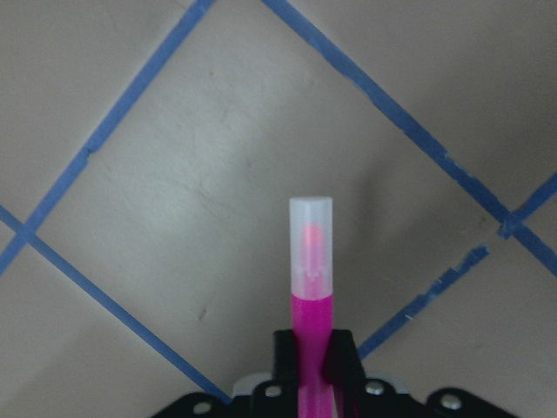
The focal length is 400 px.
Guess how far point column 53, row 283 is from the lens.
30.5 cm
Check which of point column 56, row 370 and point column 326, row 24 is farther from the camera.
Point column 56, row 370
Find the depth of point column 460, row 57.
23.8 cm
